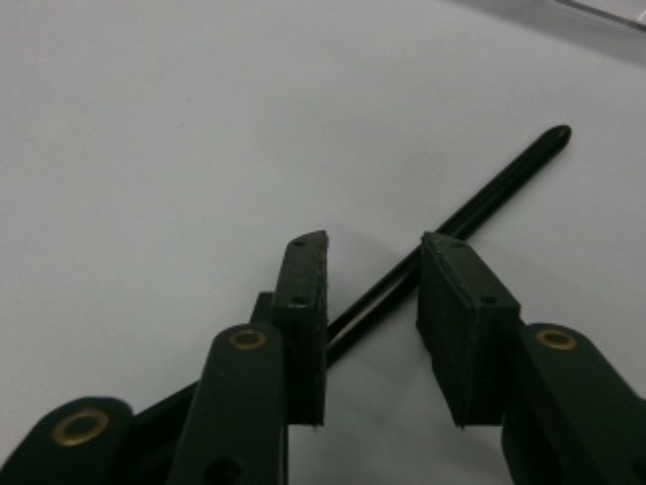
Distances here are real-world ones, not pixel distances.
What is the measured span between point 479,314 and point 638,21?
13.7cm

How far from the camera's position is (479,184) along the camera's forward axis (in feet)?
0.405

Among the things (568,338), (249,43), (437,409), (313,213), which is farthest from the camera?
(249,43)

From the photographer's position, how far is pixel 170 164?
0.130 m

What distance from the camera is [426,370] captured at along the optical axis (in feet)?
0.345

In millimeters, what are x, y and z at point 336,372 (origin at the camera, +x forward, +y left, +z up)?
(106, -3, -31)

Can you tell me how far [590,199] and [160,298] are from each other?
0.394 feet

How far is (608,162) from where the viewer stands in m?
0.124

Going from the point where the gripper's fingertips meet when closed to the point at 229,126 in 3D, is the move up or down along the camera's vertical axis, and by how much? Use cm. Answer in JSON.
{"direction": "up", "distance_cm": 4.2}

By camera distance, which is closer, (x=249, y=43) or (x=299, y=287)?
(x=299, y=287)

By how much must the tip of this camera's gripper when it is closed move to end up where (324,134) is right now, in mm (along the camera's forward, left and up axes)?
(20, 12, 39)

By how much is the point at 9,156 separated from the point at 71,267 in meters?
0.045

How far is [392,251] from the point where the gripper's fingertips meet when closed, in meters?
0.009

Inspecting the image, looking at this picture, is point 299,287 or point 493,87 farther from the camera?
point 493,87

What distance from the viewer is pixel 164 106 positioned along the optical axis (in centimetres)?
13.8

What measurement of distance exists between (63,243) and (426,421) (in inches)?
4.15

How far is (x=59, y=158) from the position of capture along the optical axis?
0.132 m

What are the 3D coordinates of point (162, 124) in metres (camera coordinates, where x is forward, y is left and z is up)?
(0.136, 0.049, 0.036)

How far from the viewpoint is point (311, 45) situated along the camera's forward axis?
0.146 metres

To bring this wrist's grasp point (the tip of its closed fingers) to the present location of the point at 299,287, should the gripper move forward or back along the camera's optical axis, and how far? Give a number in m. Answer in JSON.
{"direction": "back", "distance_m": 0.037}

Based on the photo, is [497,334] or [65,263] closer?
[497,334]

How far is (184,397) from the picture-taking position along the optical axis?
66mm

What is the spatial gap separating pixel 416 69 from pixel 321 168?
1.88 inches

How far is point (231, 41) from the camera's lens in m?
0.148

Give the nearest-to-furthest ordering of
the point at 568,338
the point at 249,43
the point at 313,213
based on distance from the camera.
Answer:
the point at 568,338 < the point at 313,213 < the point at 249,43

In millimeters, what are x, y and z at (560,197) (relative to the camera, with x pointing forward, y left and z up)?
(121, -67, 13)

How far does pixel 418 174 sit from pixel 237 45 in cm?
7.6
